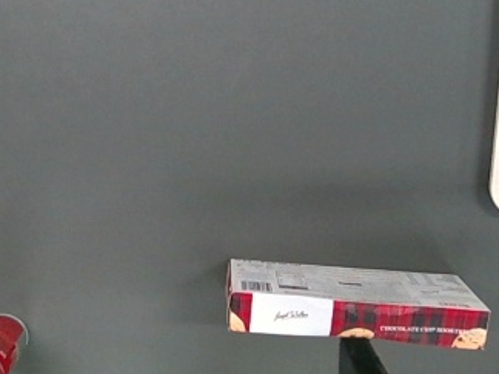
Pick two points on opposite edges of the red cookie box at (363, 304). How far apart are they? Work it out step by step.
Actual span ≈ 23.8 cm
Opposite edges: (226, 295), (489, 314)
Span in the image = √((489 - 226)² + (314 - 295)²) = 264 px
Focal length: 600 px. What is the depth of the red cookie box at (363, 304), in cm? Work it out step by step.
Distance = focal length · actual span / span in the image = 600 · 23.8 / 264 = 54.1 cm
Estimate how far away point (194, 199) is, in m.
0.599
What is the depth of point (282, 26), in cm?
56.1
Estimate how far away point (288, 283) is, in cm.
56.6
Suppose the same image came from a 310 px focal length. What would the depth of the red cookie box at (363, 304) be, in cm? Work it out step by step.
Distance = focal length · actual span / span in the image = 310 · 23.8 / 264 = 27.9 cm
